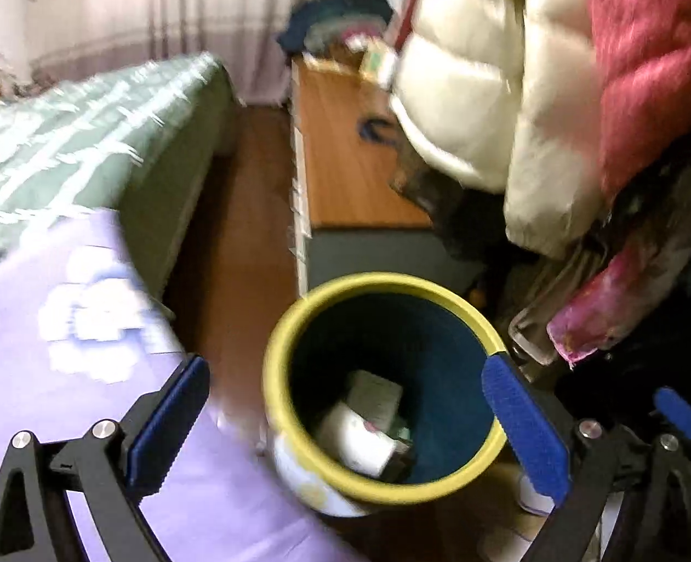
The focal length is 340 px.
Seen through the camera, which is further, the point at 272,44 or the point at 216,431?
the point at 272,44

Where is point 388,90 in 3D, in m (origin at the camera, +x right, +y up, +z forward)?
(0.193, 0.842, 1.316)

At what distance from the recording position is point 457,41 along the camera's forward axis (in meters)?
0.265

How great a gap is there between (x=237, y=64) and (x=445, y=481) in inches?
114.41

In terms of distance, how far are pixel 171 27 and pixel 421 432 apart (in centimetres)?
305.8

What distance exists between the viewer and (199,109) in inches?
49.33

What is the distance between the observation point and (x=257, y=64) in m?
2.249

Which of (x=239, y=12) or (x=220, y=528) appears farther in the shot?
(x=239, y=12)

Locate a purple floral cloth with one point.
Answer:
(44, 343)

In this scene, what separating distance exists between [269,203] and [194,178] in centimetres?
49.8

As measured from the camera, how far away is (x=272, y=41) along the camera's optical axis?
7.006 ft

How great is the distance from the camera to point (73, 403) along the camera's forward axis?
0.178 m

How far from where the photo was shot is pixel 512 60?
0.747 feet

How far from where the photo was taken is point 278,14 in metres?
1.987

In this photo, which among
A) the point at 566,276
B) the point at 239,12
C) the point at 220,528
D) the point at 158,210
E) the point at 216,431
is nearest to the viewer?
the point at 220,528

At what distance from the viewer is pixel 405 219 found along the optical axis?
663 millimetres

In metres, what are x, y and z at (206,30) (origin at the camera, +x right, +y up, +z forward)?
(-1.105, 1.978, 1.961)

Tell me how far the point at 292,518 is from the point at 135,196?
2.813 feet

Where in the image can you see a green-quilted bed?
(59, 151)

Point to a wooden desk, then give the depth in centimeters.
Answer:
(345, 167), 77.8 centimeters
